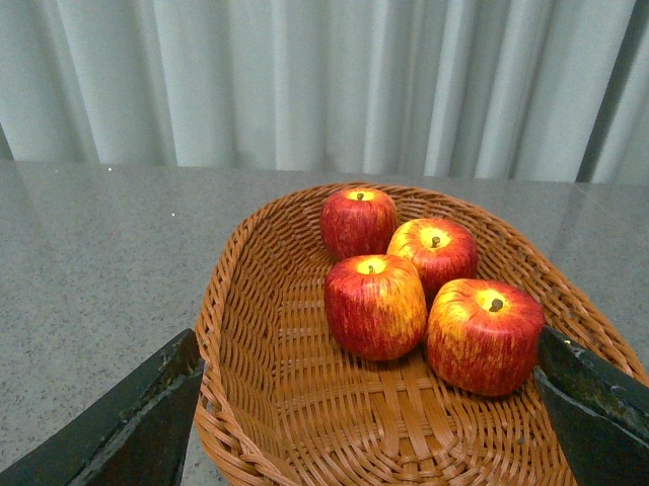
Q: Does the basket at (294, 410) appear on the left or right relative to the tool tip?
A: The basket at (294, 410)? left.
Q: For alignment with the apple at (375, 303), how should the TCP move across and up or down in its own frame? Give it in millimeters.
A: Move the gripper 23 mm right and 84 mm down.
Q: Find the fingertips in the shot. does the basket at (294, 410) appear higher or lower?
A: The basket at (294, 410) is lower in the shot.
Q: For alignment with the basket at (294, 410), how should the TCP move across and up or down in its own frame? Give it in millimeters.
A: Shift 27 mm left and 137 mm down.
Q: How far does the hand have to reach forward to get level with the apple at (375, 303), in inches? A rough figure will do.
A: That'd be 5 in.
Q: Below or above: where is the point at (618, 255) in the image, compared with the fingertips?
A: In the image, the point at (618, 255) is above the fingertips.
